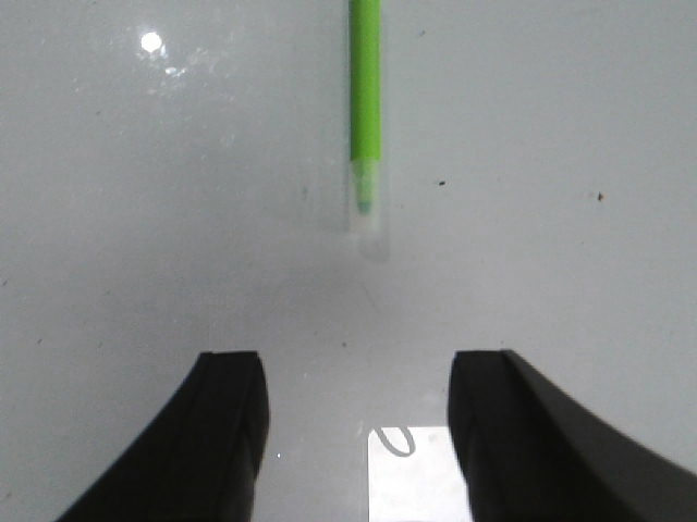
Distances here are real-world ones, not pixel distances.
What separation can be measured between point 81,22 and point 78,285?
13.8 centimetres

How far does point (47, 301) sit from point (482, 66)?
0.251 meters

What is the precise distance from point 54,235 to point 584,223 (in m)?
0.265

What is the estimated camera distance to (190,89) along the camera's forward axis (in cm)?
27.9

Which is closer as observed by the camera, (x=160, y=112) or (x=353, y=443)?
(x=353, y=443)

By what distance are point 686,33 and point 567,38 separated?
67 millimetres

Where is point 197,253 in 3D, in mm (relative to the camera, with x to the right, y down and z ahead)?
(-73, 3, 266)

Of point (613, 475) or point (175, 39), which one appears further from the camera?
point (175, 39)

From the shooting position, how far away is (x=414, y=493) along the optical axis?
0.252 meters

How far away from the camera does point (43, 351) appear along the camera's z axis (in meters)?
0.256

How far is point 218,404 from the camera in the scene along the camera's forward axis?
0.094 meters

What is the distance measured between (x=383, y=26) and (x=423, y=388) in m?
0.190

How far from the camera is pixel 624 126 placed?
0.938 ft

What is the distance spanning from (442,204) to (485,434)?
19.5 cm

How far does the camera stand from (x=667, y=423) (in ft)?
0.860

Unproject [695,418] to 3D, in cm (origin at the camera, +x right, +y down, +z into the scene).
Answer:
(17.0, 8.3, 26.3)

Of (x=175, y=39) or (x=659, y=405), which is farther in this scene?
(x=175, y=39)

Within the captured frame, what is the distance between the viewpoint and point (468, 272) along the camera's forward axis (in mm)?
270

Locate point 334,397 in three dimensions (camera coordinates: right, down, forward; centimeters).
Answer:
(-0.5, 7.2, 25.8)

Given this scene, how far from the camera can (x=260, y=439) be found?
10.8 cm

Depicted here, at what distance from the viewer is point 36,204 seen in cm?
26.7

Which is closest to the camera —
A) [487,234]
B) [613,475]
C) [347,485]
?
[613,475]

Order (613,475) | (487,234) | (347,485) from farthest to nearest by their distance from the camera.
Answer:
(487,234), (347,485), (613,475)
